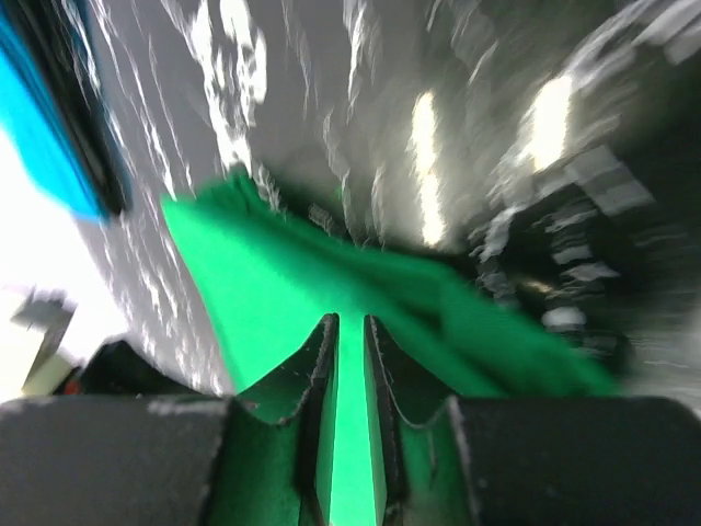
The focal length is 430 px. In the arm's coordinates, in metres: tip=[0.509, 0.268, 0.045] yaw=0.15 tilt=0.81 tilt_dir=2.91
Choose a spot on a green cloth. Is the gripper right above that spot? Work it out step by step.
Green cloth: pixel (268, 273)
Where the gripper would land: (376, 305)
Gap right in the image ≈ -0.056 m
Gap up in the image ≈ -0.010 m (as if seen from straight overhead; perspective puts the point's pixel above the landing spot)
Image right, in the arm's axes = (cos(yaw), sin(yaw)) = (cos(0.15), sin(0.15)) = (0.989, 0.149)
Image up, in the arm's axes = (-sin(yaw), cos(yaw)) = (-0.149, 0.989)
Move = gap right × image right + gap up × image up = -0.056 × (0.989, 0.149) + (-0.010) × (-0.149, 0.989) = (-0.054, -0.018) m
Goal = tip + move = (0.509, 0.268) + (-0.054, -0.018) = (0.455, 0.250) m
Distance to move = √((-0.054)² + (-0.018)²) = 0.057 m
Lined up (within 0.02 m)? 0.057 ≥ 0.02, so no
